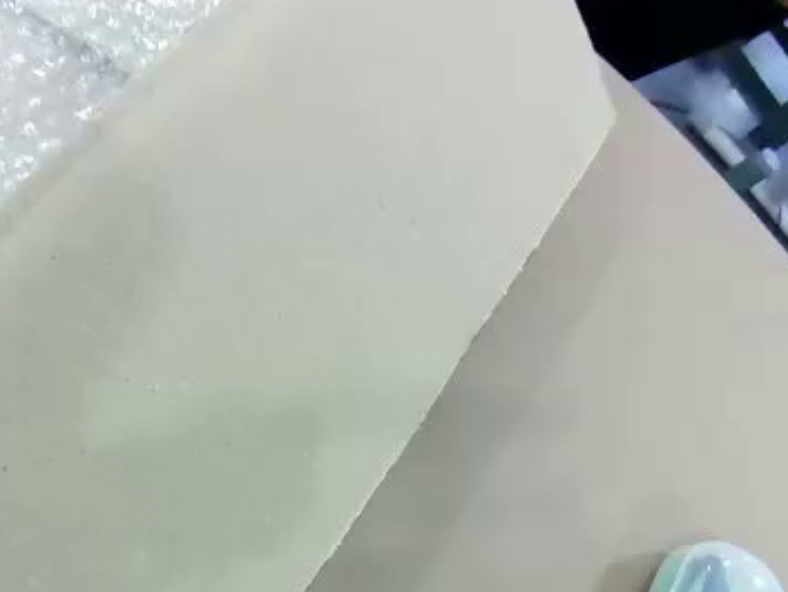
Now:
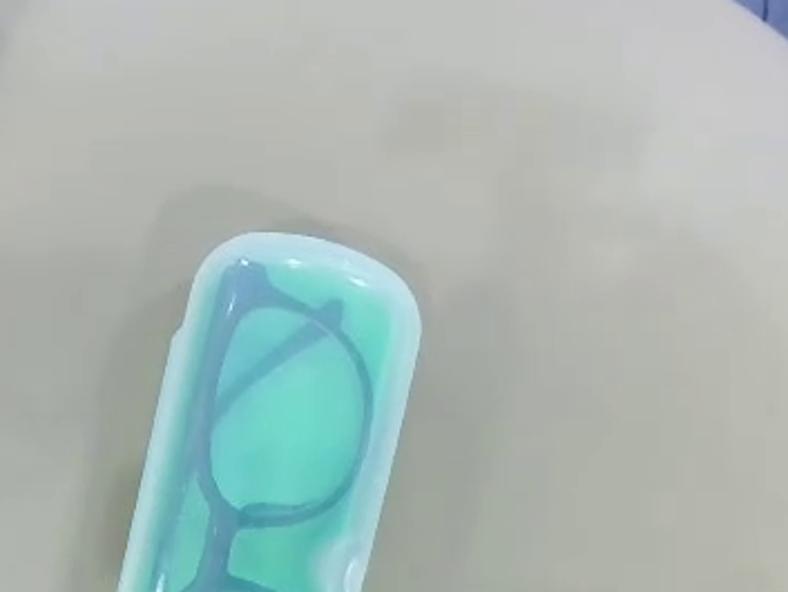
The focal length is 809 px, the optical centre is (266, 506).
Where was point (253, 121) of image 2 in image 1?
[699, 453]
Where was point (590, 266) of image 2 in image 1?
out of view
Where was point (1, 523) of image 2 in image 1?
out of view
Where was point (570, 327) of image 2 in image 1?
out of view
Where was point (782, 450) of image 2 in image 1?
out of view
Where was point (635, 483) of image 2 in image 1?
out of view
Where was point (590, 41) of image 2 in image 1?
out of view
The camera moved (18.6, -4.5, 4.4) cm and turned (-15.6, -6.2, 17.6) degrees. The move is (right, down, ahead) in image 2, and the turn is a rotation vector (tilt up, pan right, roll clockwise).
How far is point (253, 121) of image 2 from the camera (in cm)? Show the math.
Same point in image 1: (699, 453)
Lens distortion: too large to triangulate
Depth by eye ≈ 21.4 cm
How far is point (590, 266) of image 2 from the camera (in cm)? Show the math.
Same point in image 1: out of view, so can't triangulate
Depth by eye ≈ 23.3 cm
